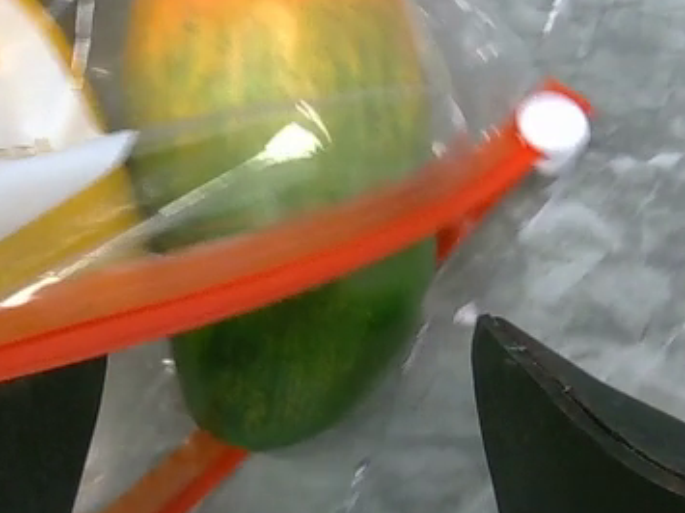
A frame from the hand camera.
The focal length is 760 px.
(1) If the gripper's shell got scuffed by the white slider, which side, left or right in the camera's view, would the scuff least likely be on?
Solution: Left.
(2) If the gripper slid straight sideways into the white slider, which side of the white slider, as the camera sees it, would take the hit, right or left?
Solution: Left.
